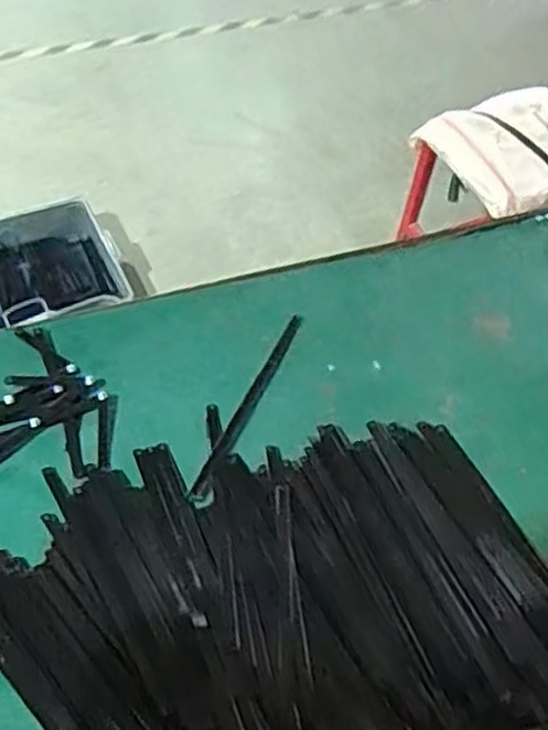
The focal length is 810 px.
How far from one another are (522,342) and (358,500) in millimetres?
341

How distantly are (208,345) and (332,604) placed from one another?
14.77 inches

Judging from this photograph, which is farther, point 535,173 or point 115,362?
point 535,173

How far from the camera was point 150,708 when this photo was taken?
73.1 cm

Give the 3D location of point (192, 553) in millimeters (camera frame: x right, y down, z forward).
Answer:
(-84, 193, 821)

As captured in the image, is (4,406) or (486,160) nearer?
(4,406)

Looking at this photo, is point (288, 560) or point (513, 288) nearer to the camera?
point (288, 560)

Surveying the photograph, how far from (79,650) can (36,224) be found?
1856 mm

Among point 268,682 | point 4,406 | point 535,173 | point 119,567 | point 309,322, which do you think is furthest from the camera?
point 535,173

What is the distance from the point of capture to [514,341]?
3.513 feet

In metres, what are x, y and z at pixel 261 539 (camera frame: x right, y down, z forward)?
(-0.013, 0.181, 0.832)

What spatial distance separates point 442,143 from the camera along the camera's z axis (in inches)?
67.00

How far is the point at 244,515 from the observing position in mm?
856

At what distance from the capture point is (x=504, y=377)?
1.019 m

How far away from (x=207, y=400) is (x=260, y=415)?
2.62 inches

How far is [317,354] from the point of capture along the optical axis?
40.25 inches

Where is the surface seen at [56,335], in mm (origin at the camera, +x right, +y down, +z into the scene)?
(-280, -37, 1039)

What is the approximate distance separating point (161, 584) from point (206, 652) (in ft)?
0.275

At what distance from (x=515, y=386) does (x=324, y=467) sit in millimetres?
274

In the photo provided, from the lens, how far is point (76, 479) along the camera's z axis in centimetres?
89.1

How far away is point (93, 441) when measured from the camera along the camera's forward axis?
3.012 ft

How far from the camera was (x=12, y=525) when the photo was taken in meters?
0.841

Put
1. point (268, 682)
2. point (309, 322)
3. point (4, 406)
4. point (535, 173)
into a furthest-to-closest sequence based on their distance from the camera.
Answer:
point (535, 173)
point (309, 322)
point (4, 406)
point (268, 682)
